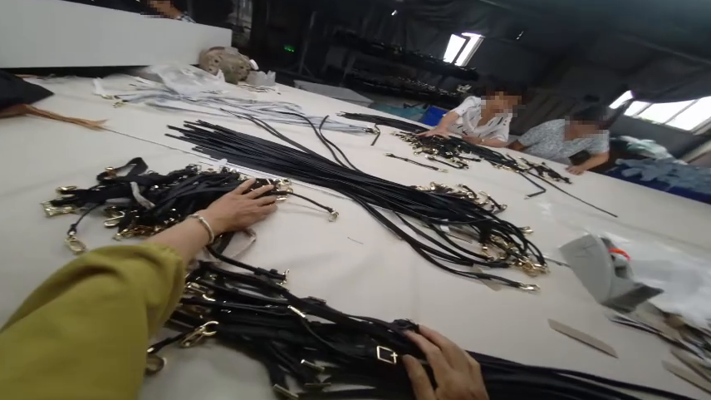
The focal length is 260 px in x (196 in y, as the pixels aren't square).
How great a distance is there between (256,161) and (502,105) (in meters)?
1.540

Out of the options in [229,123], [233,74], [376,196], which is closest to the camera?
[376,196]

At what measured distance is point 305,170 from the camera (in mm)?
721

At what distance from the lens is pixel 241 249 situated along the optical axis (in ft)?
1.445

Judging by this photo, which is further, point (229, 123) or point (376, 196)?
point (229, 123)

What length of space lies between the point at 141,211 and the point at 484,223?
78.0 cm

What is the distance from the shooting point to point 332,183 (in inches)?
27.40

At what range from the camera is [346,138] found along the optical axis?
104.9cm

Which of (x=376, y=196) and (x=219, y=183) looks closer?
(x=219, y=183)

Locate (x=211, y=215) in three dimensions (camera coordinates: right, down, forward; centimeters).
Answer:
(-23.7, 3.4, 40.7)

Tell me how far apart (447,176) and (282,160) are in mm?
632

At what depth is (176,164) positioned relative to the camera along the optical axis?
0.582m

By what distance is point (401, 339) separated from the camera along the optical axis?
38.8cm

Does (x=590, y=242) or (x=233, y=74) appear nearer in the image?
(x=590, y=242)

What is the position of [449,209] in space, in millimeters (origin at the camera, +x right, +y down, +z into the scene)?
(257, 31, 730)

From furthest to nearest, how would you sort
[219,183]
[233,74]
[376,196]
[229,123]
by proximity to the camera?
1. [233,74]
2. [229,123]
3. [376,196]
4. [219,183]

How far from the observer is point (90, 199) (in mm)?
419

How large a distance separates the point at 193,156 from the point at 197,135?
0.154 m

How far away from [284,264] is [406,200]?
0.400 meters

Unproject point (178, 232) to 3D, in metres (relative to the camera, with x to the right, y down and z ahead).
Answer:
(-0.237, 0.058, 0.331)

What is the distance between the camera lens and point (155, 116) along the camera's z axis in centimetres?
75.5

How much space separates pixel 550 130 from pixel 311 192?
2.011 meters

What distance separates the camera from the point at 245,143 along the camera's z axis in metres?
0.775
